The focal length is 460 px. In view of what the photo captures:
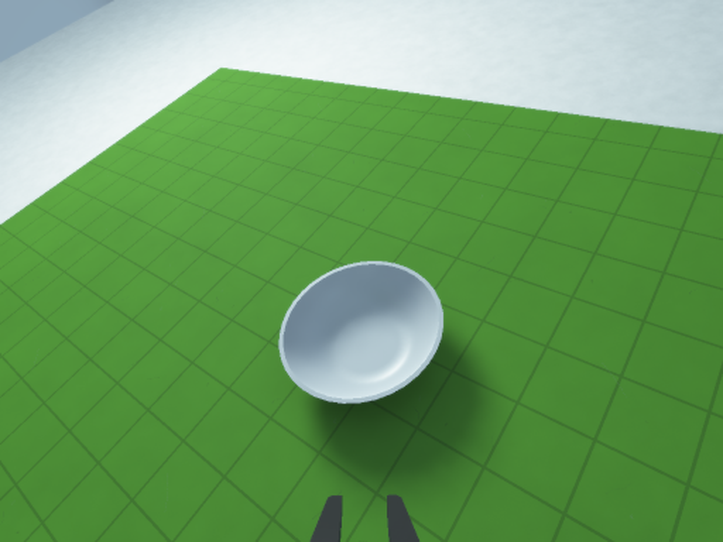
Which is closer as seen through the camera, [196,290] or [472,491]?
[472,491]

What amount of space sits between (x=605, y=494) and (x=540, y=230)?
0.19 m

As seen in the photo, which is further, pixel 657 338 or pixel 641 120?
pixel 641 120

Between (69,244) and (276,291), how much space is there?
0.912 ft

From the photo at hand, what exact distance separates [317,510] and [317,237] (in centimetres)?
22.8

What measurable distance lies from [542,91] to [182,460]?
5.636ft

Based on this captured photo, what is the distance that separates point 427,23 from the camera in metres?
2.24

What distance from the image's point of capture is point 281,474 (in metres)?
0.28

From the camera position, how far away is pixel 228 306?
15.26 inches

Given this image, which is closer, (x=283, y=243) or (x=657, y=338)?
(x=657, y=338)

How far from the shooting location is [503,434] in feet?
0.88

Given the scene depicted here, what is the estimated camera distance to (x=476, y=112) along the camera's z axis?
490 millimetres

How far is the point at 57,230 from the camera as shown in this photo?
20.88 inches

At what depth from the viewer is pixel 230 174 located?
523mm

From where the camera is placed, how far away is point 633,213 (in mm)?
352

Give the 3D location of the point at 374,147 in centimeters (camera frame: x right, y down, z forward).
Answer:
(1.4, -13.1, 49.1)

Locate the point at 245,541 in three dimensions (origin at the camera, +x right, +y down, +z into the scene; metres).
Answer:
(-0.066, 0.154, 0.263)
